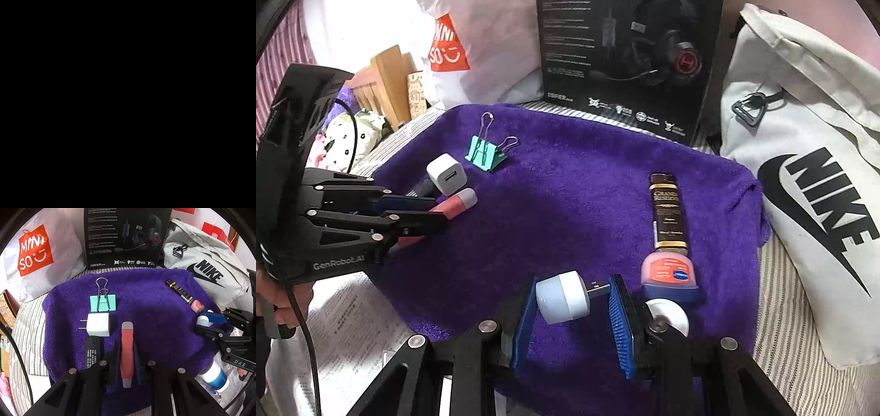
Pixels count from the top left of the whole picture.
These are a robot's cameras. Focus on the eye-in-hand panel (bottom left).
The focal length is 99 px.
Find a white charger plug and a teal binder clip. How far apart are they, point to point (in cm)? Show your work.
White charger plug: pixel (98, 324), depth ≈ 11.8 cm
Teal binder clip: pixel (103, 303), depth ≈ 15.3 cm
Difference across the image ≈ 3.3 cm
Depth difference = 15.3 - 11.8 = 3.5 cm
Distance = √(difference across the image² + depth difference²) = √(3.3² + 3.5²) = 4.8 cm
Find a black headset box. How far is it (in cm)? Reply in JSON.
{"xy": [126, 236], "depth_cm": 17.7}
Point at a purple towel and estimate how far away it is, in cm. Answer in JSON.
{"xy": [151, 312], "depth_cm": 16.9}
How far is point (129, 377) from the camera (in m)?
0.10
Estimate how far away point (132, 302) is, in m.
0.18
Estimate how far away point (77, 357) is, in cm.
11.6
